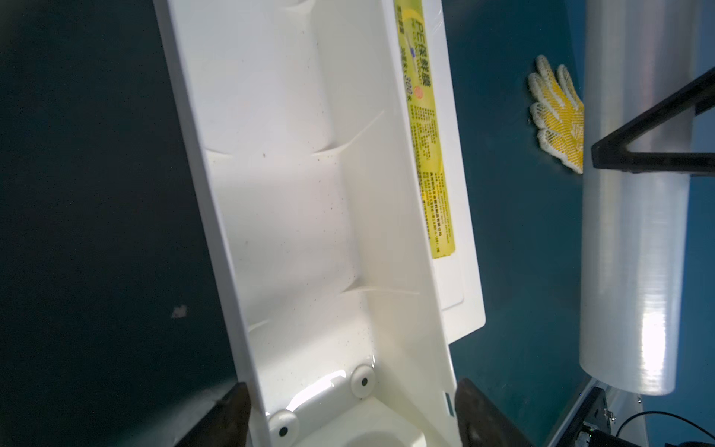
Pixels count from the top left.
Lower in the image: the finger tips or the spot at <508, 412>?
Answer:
The spot at <508, 412> is lower in the image.
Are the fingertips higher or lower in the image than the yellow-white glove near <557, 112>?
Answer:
The fingertips are lower in the image.
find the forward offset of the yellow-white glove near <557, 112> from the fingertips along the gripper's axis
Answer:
321 mm from the fingertips.
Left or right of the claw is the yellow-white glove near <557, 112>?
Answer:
Right, as far as I can tell.
